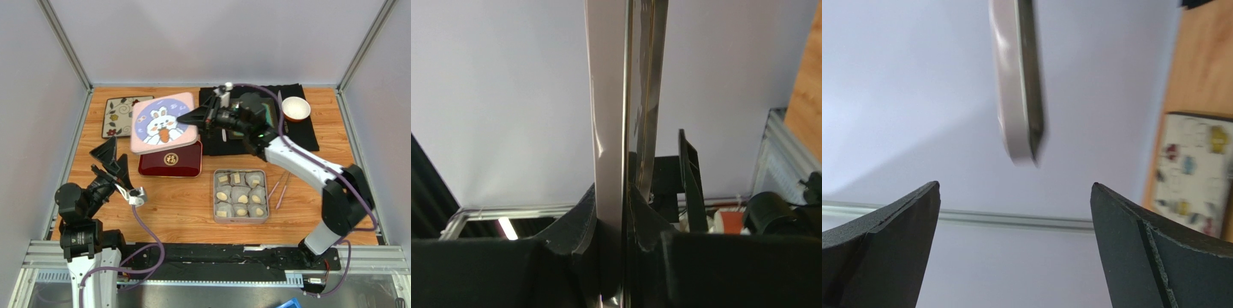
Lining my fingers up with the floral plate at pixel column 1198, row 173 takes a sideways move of 297 mm to the right.
